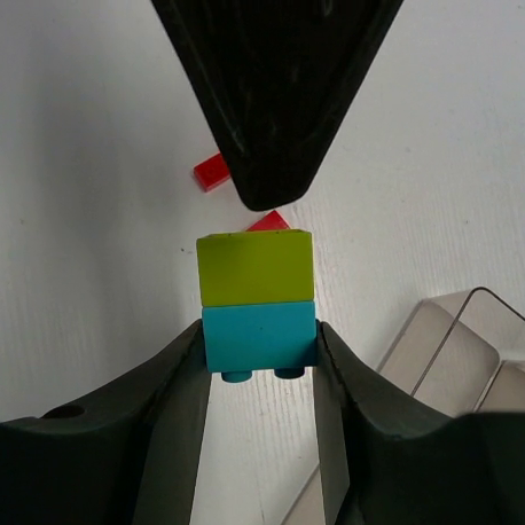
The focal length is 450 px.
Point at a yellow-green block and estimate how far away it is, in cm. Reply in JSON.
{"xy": [255, 266], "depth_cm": 12.3}
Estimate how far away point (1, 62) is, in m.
0.283
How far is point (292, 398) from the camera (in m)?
0.293
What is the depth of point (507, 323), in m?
0.285
